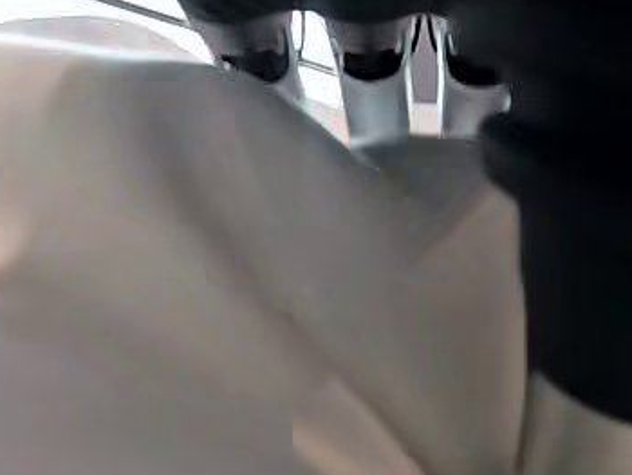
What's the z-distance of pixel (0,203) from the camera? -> 11.7 cm.
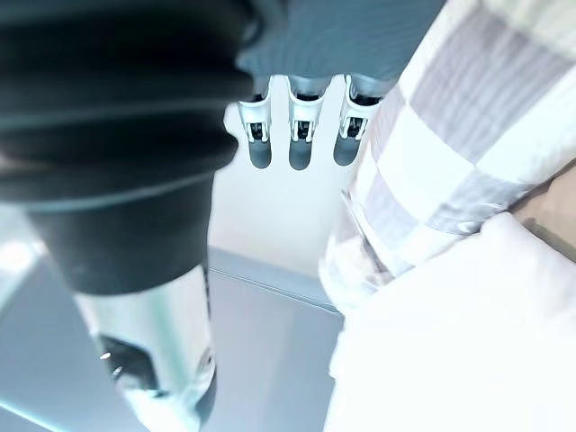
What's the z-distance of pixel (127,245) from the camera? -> 6.5 cm.
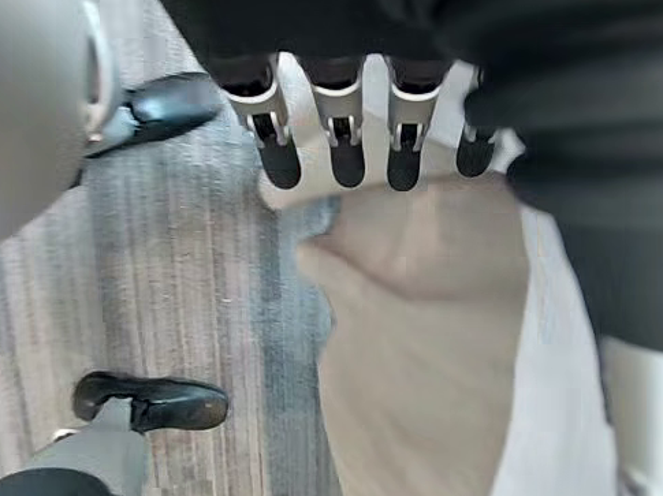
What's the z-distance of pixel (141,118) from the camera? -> 52.2 cm.
